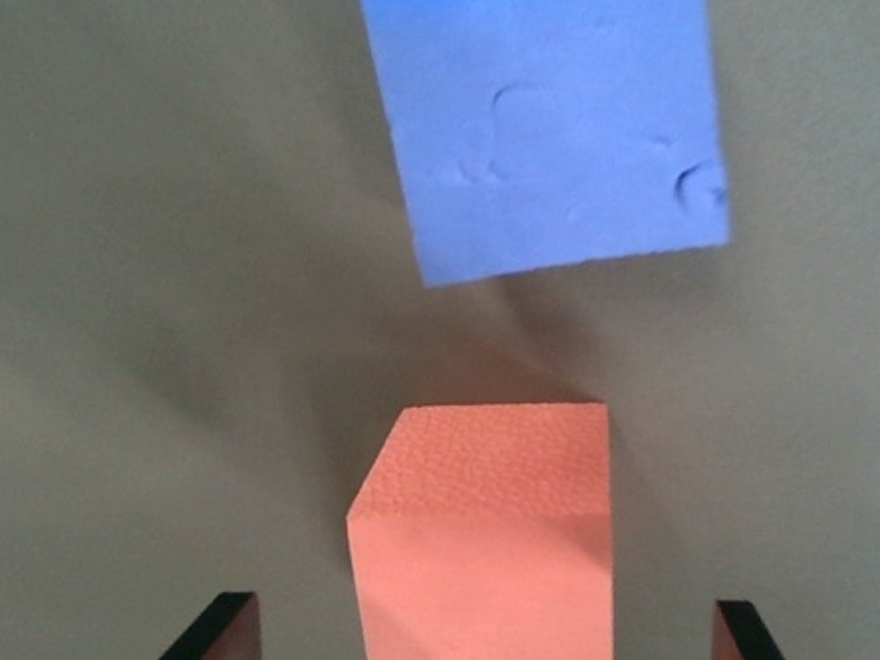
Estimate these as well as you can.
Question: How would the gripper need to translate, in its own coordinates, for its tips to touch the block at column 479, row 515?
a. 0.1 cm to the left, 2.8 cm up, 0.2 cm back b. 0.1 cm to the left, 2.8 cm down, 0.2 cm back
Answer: a

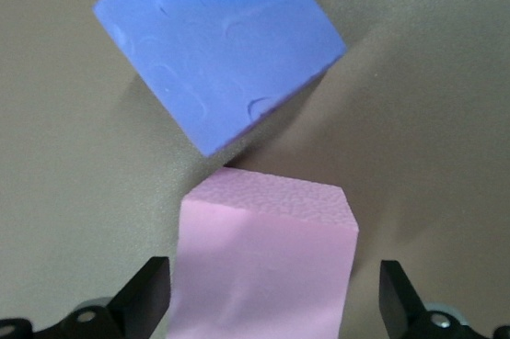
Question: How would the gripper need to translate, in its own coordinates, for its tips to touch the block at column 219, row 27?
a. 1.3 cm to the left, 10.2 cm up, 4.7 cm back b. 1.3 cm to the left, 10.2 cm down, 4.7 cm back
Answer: a

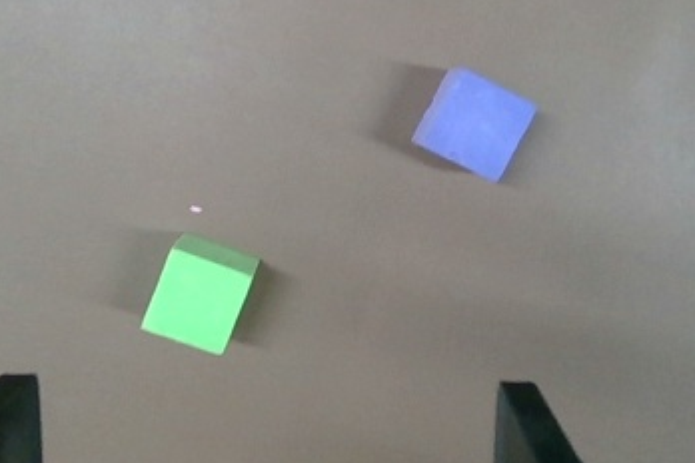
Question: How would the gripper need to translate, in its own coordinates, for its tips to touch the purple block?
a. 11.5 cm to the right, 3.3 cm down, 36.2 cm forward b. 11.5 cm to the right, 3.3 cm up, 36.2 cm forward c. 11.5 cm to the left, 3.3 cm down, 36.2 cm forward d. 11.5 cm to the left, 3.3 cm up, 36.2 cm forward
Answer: b

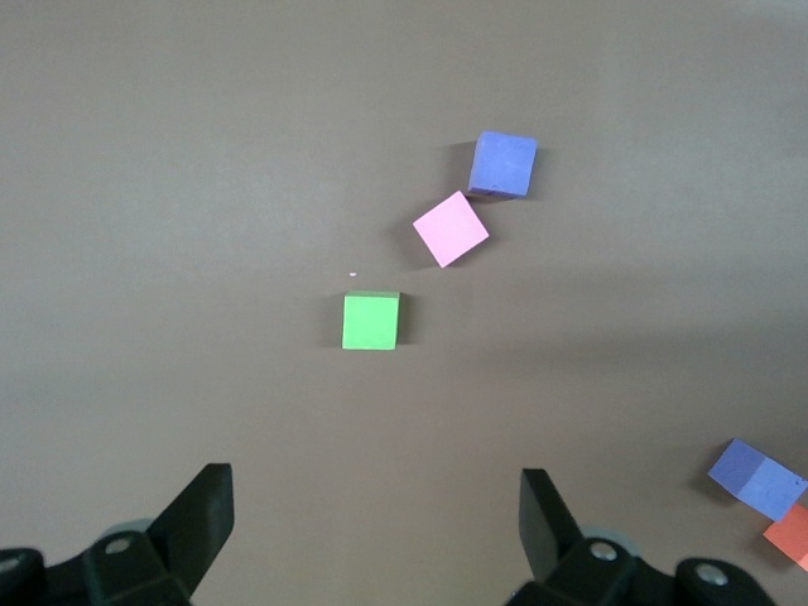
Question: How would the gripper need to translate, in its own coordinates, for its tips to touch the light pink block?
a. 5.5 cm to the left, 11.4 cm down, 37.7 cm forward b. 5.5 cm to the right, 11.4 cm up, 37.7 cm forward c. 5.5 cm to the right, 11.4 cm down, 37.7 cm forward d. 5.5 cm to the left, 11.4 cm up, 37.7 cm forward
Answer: b

